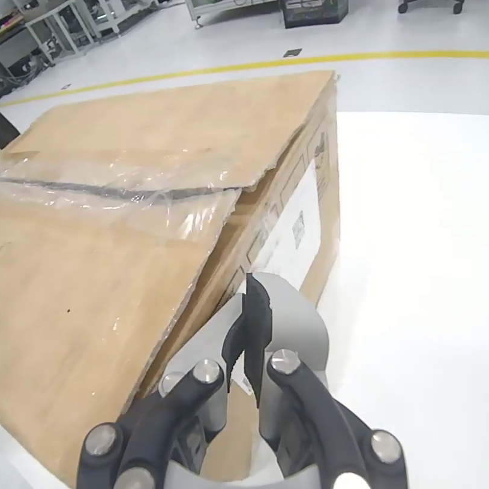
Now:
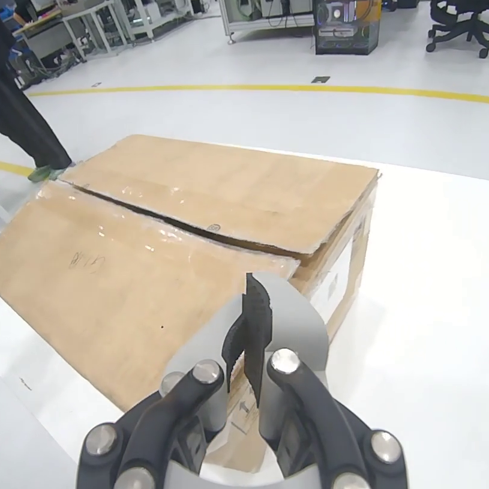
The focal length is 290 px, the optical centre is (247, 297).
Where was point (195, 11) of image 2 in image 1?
[160, 1]
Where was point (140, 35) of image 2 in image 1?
[106, 32]
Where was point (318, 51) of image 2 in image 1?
[287, 25]
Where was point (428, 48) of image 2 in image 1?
[400, 9]
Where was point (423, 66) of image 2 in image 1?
[396, 28]
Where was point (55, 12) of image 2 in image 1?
[17, 19]
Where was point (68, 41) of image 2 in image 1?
[34, 46]
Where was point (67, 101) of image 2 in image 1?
[38, 106]
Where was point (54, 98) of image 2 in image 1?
[26, 105]
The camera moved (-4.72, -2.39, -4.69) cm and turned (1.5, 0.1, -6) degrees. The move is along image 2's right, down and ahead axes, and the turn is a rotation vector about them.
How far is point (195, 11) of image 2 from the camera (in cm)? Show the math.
Same point in image 1: (160, 1)
Lens distortion: too large to triangulate
Estimated depth ≈ 411.7 cm
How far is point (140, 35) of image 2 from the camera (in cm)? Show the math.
Same point in image 1: (106, 32)
Lens distortion: too large to triangulate
Estimated depth ≈ 401.5 cm
